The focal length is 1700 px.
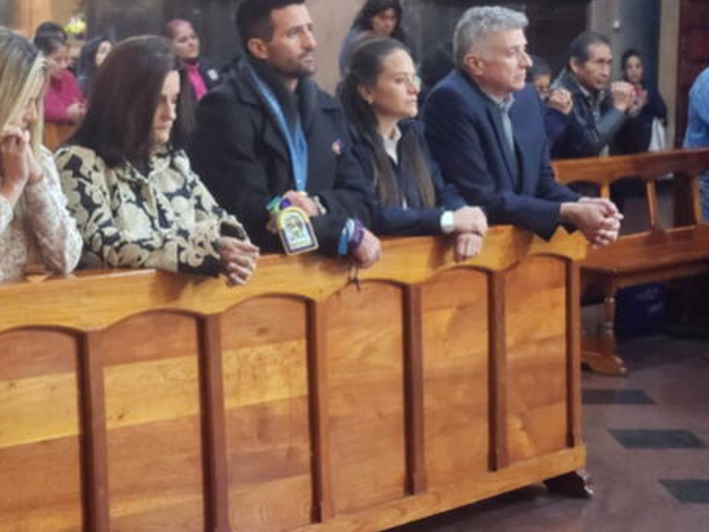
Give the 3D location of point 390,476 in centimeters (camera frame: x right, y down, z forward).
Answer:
(10, 58, 471)

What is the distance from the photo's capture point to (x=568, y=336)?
529 cm

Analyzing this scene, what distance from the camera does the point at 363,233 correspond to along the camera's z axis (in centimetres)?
447

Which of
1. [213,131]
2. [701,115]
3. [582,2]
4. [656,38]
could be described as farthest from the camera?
[656,38]

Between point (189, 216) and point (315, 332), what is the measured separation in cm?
45

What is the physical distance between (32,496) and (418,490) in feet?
4.34

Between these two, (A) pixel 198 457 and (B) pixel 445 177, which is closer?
(A) pixel 198 457

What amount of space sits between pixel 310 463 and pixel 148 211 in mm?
796

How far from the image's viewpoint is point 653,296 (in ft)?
25.9

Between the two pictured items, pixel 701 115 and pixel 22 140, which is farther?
pixel 701 115

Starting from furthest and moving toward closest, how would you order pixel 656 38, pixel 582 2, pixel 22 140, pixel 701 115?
1. pixel 656 38
2. pixel 582 2
3. pixel 701 115
4. pixel 22 140

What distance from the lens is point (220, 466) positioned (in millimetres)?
4195

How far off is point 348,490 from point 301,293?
0.58m

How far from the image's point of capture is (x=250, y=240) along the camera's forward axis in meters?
4.60

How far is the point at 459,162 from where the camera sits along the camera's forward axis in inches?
208

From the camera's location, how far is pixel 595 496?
208 inches

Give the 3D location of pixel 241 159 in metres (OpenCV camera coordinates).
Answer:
(-0.31, -0.29, 4.61)

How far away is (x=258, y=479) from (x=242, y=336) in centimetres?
38

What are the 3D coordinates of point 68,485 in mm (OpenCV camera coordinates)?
(-657, 504, 3894)

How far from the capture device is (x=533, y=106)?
5.51 meters

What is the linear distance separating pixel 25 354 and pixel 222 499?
71 cm

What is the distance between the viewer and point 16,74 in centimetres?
386
